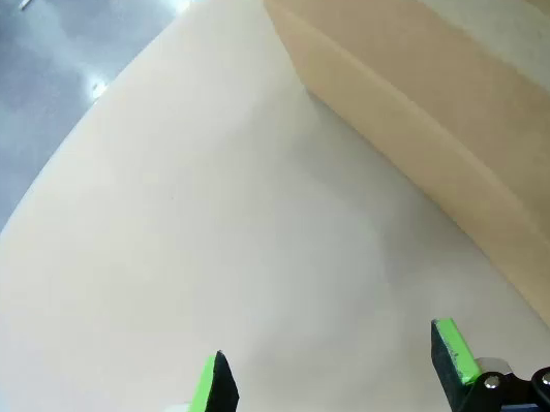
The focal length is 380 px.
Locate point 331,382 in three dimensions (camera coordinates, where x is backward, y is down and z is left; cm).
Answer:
(-22.8, 11.7, -3.7)

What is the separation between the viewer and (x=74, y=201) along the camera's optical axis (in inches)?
12.15

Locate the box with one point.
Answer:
[478,104]

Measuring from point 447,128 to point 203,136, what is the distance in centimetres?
19.9

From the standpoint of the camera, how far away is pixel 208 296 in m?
0.26

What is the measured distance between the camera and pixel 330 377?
0.23 m

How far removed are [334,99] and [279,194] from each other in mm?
75

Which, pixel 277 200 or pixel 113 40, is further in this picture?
pixel 113 40

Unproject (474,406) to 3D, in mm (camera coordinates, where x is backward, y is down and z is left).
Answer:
(-79, 53, -52)

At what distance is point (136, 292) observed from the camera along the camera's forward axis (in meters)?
0.28

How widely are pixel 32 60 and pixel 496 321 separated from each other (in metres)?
2.29

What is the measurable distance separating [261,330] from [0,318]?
0.31 metres

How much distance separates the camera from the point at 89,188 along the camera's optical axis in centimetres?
30.6

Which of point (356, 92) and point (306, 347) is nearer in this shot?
point (356, 92)

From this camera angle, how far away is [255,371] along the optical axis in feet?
0.80

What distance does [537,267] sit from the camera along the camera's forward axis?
0.14 meters

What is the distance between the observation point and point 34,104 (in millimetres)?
1594
